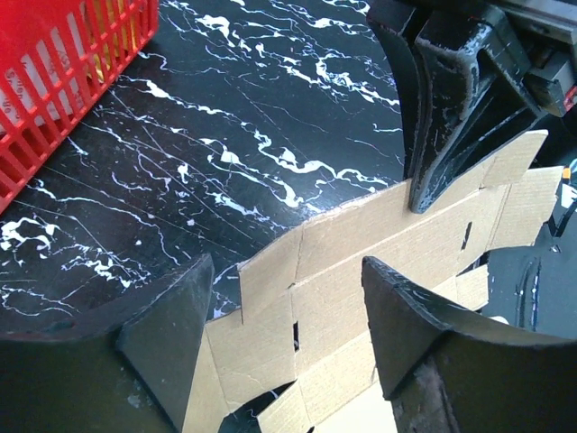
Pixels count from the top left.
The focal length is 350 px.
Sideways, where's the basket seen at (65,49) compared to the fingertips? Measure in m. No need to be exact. It comes to 0.17 metres to the left.
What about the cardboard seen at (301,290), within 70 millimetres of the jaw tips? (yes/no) Yes.
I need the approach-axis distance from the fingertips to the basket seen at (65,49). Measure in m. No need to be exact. Still 0.19 metres.
